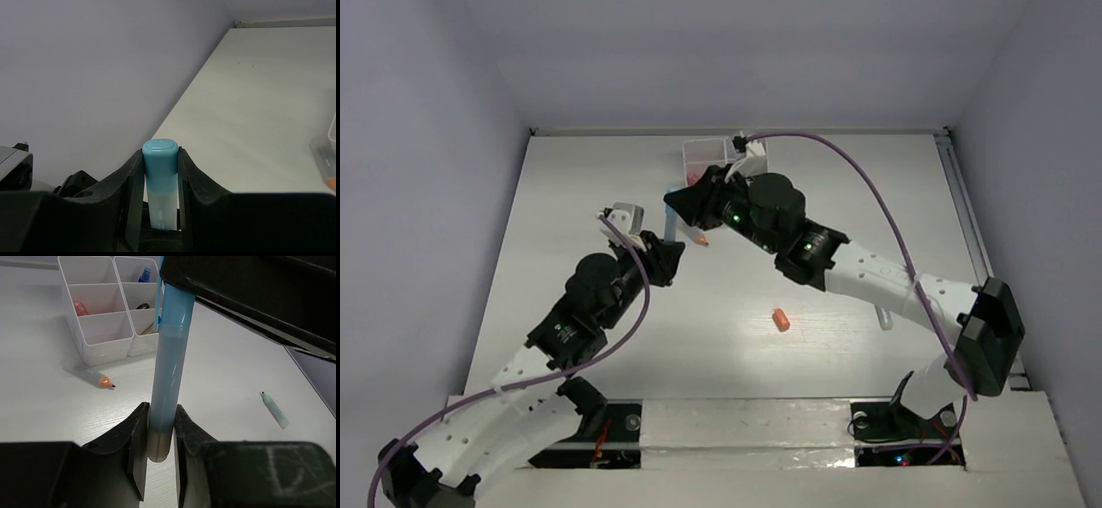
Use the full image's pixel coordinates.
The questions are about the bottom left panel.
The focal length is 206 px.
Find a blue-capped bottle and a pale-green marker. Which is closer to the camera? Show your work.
Blue-capped bottle: at (146, 275), depth ≈ 41.9 cm
Pale-green marker: at (274, 410), depth ≈ 52.9 cm
Compare the depths: 41.9 < 52.9
Closer: blue-capped bottle
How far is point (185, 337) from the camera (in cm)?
9.9
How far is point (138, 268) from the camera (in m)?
0.432
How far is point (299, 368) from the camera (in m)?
0.691
